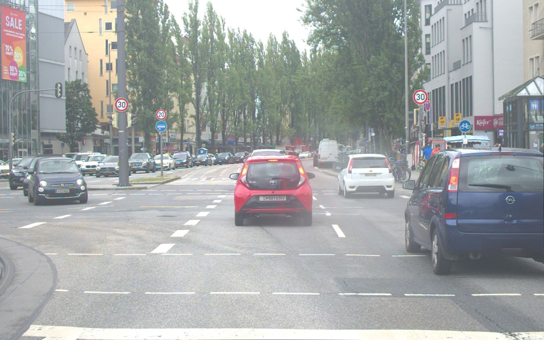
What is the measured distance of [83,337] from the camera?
795 cm

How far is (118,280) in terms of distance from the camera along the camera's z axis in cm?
1165

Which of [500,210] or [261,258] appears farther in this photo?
[261,258]

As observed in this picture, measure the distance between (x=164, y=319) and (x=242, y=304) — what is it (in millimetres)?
1124

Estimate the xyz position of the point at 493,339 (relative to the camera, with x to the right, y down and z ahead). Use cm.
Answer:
(188, 144, 815)

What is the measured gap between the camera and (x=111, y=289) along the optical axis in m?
10.9

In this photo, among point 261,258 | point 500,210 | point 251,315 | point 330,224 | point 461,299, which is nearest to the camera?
point 251,315

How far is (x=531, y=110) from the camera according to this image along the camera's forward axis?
124ft

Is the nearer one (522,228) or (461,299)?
(461,299)

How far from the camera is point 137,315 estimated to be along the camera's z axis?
9.10 metres

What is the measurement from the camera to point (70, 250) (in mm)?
15463

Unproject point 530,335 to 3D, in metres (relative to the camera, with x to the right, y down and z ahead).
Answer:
(2.25, 1.45, 8.37)

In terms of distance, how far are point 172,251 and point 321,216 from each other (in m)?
8.63

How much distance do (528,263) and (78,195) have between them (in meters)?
20.6

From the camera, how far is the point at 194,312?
9.42 m

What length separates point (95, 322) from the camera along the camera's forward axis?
879 centimetres

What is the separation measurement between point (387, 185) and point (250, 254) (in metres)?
16.9

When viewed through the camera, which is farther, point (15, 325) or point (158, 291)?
point (158, 291)

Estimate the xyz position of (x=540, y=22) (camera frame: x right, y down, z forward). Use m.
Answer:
(20.55, -10.89, 73.90)

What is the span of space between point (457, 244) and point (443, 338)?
3.55 meters

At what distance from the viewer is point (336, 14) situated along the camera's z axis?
77.9 m

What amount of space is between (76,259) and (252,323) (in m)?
5.84

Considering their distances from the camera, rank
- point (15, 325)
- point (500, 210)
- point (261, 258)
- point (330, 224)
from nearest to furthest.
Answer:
1. point (15, 325)
2. point (500, 210)
3. point (261, 258)
4. point (330, 224)
